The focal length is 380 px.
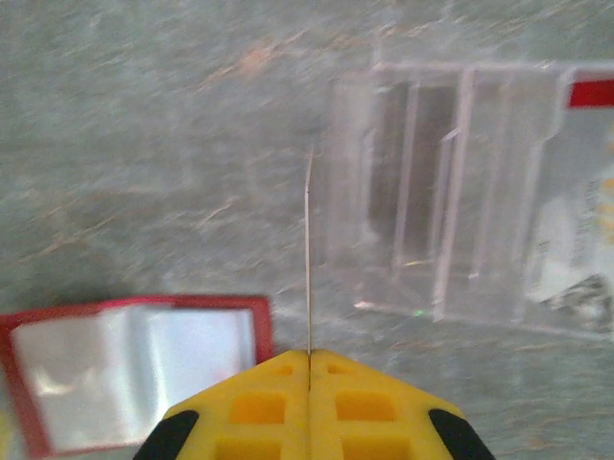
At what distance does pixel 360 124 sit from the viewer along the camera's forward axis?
191 millimetres

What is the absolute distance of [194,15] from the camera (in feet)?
0.597

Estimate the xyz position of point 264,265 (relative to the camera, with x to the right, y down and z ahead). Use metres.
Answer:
(-0.027, 0.022, 0.216)

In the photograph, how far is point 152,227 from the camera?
21.3 cm

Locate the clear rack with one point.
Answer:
[460,192]

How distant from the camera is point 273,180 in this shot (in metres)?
0.202

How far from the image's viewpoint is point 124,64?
0.190m

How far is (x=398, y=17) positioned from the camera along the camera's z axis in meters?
0.177

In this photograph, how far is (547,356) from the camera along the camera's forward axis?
221 mm

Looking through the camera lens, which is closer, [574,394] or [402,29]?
[402,29]

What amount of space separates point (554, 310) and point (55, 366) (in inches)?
10.87

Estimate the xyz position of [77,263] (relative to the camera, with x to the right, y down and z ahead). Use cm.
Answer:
(-14.0, 2.2, 22.2)

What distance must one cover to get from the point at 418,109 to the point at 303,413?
0.164 metres

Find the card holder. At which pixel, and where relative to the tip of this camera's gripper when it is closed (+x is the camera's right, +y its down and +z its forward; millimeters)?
(134, 368), offset (-108, 52, 135)

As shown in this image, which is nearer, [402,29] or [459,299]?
[402,29]

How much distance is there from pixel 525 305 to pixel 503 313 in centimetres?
3.6

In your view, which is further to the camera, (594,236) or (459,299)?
(459,299)

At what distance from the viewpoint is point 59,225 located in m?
0.216

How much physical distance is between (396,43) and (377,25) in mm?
13
